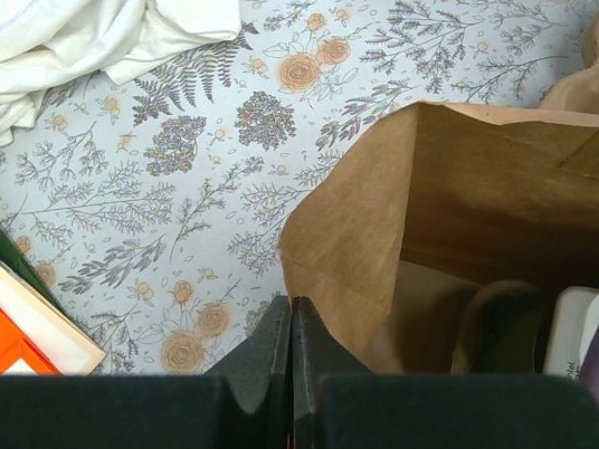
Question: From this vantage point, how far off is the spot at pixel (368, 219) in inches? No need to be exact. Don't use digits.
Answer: Six inches

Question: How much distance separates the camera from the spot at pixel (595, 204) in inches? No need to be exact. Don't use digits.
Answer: Six inches

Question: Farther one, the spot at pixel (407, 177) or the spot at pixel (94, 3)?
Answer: The spot at pixel (94, 3)

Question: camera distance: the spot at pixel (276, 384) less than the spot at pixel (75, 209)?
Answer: Yes

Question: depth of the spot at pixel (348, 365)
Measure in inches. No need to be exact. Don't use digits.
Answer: Three inches

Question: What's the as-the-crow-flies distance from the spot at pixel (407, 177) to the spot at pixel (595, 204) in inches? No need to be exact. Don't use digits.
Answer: Three inches

